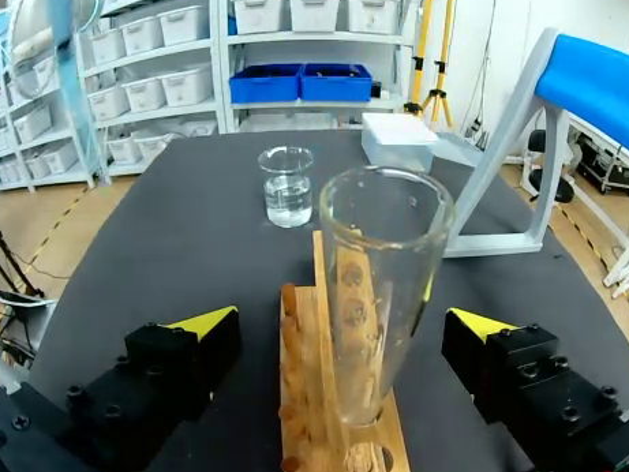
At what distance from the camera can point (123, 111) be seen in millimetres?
1657

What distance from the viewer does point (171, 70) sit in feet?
5.866

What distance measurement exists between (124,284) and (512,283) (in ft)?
1.483

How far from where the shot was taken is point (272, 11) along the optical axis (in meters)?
1.200

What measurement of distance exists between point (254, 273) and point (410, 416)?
0.683ft

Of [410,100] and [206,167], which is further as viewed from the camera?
[410,100]

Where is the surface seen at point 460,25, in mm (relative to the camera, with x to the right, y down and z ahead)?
(1110, -1642, 1587)

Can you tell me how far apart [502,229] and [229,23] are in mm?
1773

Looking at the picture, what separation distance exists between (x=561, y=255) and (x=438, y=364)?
26.4cm

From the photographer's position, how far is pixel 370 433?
0.112 meters

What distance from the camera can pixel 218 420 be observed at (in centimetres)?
18.6

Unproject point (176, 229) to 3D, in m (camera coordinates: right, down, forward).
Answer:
(-0.188, -0.005, 0.360)

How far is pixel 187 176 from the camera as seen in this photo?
0.468m

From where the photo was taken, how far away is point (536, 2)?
4.218 feet

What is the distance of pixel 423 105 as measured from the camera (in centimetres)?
173.4

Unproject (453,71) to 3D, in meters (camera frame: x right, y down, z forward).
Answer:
(1.109, -1.326, 1.857)

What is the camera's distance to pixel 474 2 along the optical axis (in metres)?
1.430

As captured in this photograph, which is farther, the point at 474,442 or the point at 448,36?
the point at 448,36

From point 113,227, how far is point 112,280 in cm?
11.5

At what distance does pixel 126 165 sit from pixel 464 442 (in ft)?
8.237

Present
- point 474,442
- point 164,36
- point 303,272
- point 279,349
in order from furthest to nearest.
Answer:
1. point 164,36
2. point 303,272
3. point 279,349
4. point 474,442

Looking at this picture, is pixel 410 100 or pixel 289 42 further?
pixel 289 42

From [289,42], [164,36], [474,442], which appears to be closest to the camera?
[474,442]
